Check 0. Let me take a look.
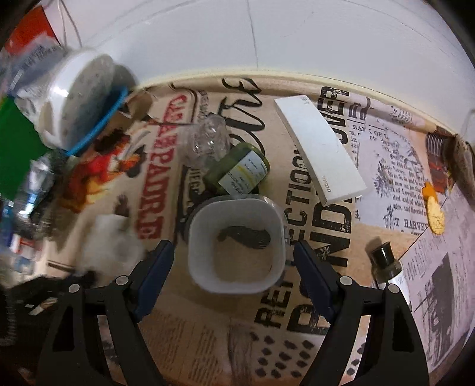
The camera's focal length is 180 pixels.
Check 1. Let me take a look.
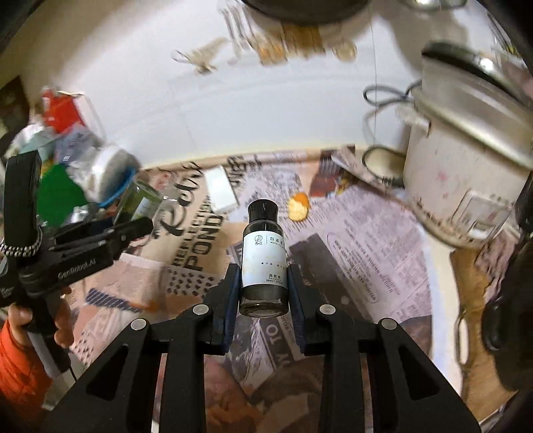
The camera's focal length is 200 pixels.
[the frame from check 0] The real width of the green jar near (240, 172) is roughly 1.5 in.
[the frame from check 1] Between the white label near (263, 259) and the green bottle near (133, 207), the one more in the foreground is the white label.
